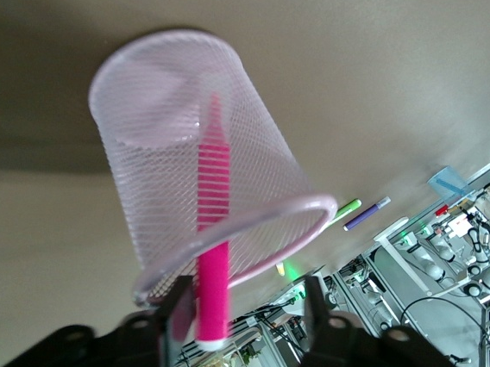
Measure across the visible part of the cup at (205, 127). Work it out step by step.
Real span ≈ 12.7 cm
Edge pixels: (183, 30), (242, 281)
Apparent span = √((242 - 183)² + (281 - 30)²) = 258 px
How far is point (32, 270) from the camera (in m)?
0.248
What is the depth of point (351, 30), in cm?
21.9
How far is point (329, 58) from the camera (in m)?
0.231
